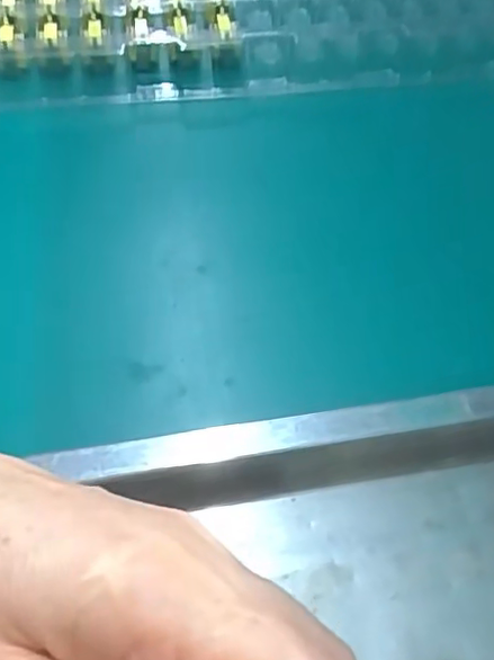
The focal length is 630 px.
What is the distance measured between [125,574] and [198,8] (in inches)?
12.90

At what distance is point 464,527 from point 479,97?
0.256 metres

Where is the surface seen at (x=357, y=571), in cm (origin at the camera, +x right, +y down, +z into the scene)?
(3.8, 8.2, 21.2)

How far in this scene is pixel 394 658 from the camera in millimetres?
198

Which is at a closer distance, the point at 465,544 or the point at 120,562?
the point at 120,562

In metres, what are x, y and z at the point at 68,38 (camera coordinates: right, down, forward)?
(-0.091, -0.148, 0.332)

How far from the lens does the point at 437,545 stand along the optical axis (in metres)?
0.217

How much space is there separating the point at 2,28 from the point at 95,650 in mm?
325

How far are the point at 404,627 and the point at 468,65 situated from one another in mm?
303

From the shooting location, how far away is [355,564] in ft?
0.698

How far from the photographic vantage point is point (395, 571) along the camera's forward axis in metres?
0.212

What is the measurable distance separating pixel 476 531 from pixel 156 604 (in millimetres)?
144

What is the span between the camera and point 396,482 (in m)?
0.224

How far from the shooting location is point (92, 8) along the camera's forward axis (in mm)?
347

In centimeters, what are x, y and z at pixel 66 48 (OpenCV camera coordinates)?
(-9.1, -14.2, 33.0)

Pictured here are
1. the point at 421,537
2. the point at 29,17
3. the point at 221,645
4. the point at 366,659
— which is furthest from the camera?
the point at 29,17

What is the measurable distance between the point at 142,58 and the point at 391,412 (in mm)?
243

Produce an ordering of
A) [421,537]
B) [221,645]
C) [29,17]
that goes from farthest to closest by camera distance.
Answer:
1. [29,17]
2. [421,537]
3. [221,645]

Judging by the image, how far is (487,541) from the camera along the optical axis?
21.8 cm

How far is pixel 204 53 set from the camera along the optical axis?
1.135ft

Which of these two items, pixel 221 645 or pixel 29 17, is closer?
pixel 221 645

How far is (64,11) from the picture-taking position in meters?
0.350

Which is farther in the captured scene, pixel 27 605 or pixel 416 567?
pixel 416 567
